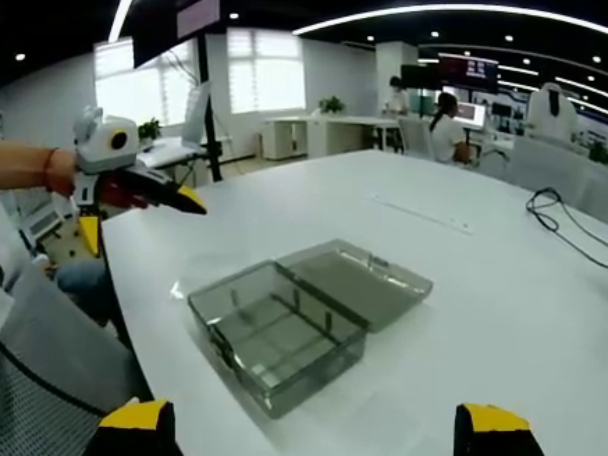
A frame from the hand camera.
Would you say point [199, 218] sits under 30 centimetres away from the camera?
nope
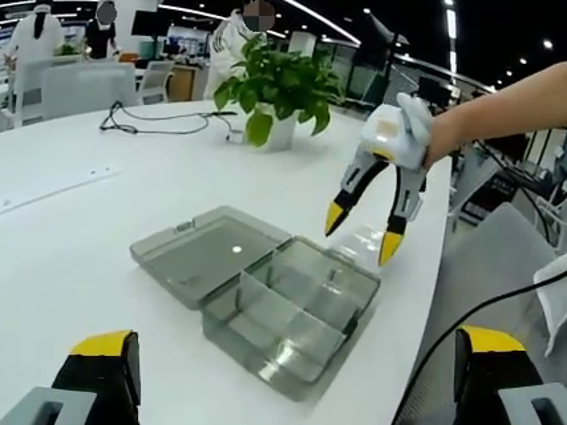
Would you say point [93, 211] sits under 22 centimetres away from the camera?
nope
